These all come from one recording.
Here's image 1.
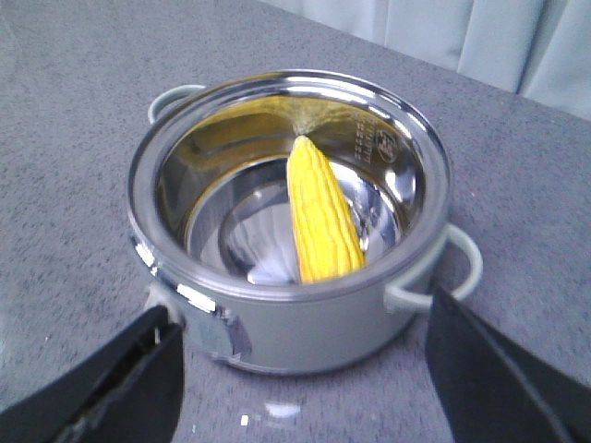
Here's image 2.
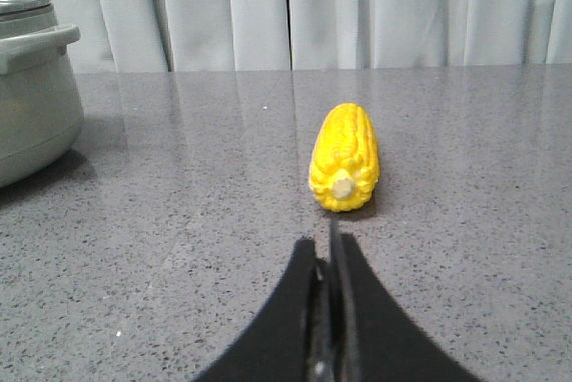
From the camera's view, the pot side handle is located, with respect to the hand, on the left.
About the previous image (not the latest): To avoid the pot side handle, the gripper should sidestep left.
